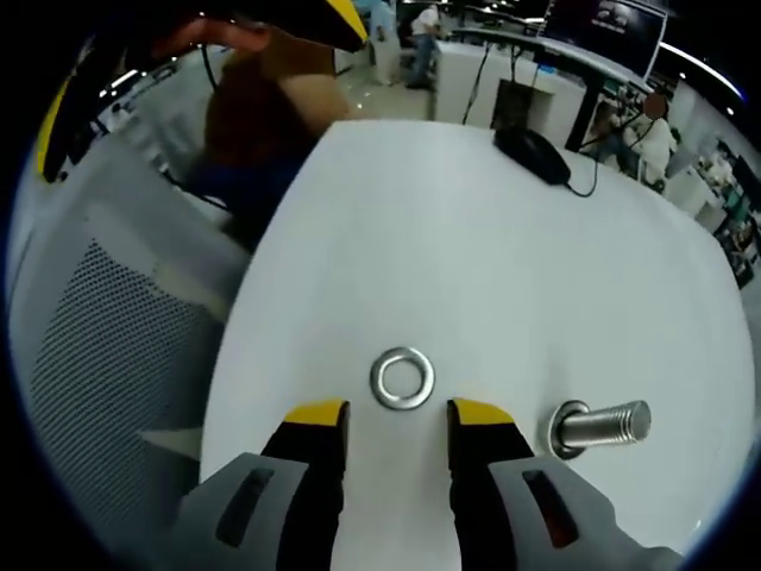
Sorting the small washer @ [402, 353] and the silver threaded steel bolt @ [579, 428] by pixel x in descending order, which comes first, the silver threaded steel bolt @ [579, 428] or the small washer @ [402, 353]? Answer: the silver threaded steel bolt
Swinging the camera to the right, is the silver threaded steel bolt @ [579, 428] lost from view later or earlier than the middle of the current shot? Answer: later
